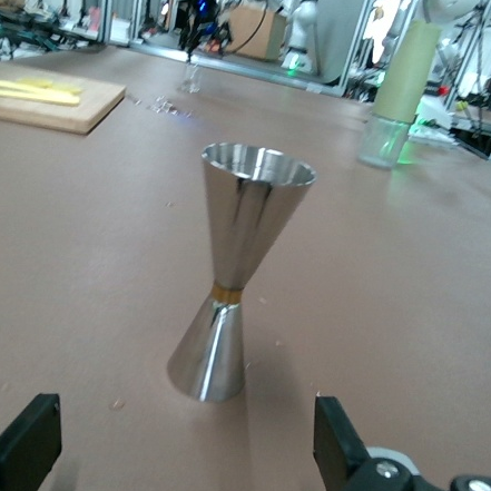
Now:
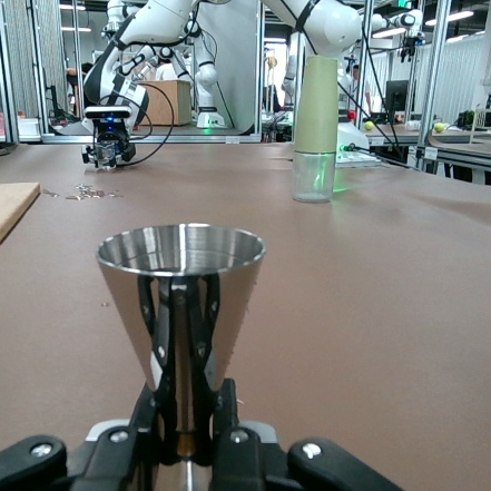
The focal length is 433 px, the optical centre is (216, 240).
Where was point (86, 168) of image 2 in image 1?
[167, 83]
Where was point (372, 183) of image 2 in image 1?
[440, 163]
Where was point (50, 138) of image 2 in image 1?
[137, 45]
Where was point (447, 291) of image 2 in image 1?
[467, 272]
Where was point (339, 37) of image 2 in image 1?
[449, 2]
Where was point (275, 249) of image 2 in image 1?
[325, 199]
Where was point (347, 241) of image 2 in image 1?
[394, 209]
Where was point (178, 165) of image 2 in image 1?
[255, 101]
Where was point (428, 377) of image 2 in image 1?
[418, 327]
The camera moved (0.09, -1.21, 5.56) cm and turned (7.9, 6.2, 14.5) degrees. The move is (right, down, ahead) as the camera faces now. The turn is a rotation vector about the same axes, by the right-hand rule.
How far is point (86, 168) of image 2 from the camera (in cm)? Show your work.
In image 1: (167, 83)
Lens distortion: small
Corrected for the turn = (167, 83) rotated by (-7.9, -6.2, -14.5) degrees = (92, 167)
Shift in x = 92 − 86 = 6 px, too small to triangulate
Estimated depth ≈ 110.3 cm
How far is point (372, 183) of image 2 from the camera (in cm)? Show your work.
In image 1: (440, 163)
Lens distortion: small
Corrected for the turn = (440, 163) rotated by (-7.9, -6.2, -14.5) degrees = (363, 181)
Shift in x = 363 − 372 = -9 px, too small to triangulate
Estimated depth ≈ 92.0 cm
